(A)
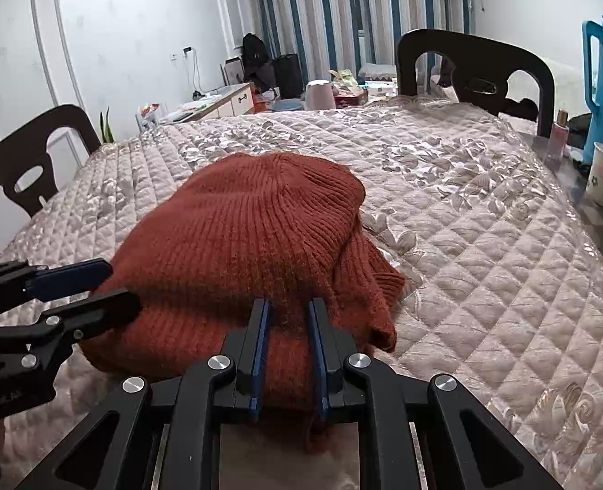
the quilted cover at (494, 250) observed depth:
19 centimetres
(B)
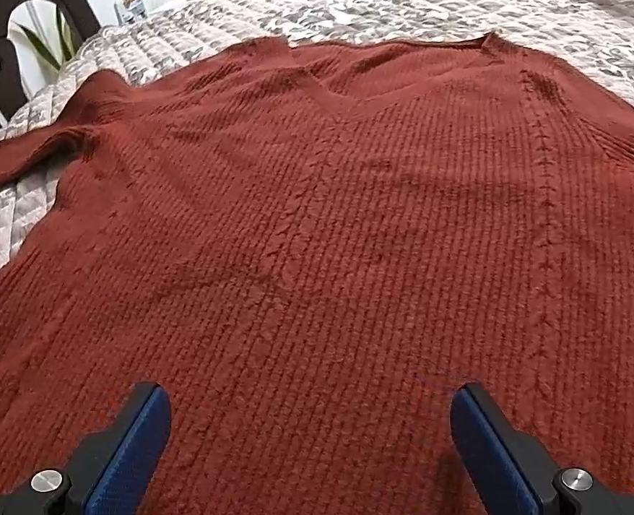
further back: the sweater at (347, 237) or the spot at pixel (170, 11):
the spot at pixel (170, 11)
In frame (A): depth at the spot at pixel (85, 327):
9 centimetres
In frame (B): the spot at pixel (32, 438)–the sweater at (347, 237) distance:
15 centimetres
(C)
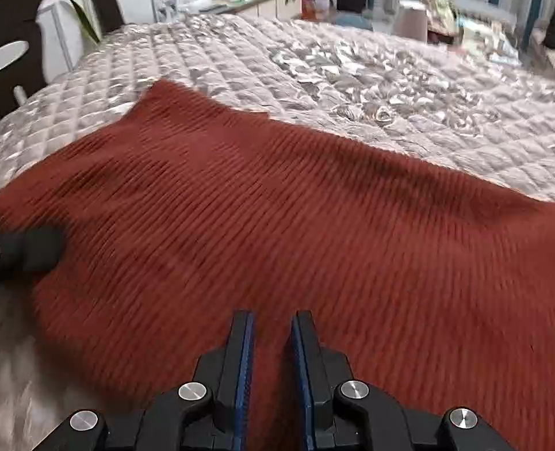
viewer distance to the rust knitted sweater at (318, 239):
15 centimetres
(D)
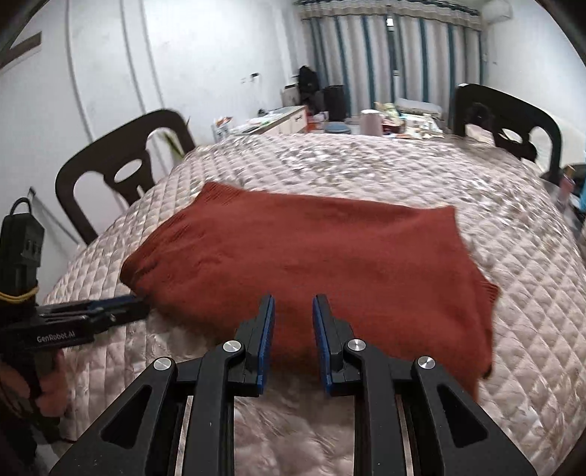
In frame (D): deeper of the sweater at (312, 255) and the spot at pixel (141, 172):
the spot at pixel (141, 172)
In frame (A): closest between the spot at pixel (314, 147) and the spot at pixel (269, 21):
the spot at pixel (314, 147)
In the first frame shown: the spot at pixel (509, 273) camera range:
17 centimetres
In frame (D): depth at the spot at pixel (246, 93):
213 centimetres
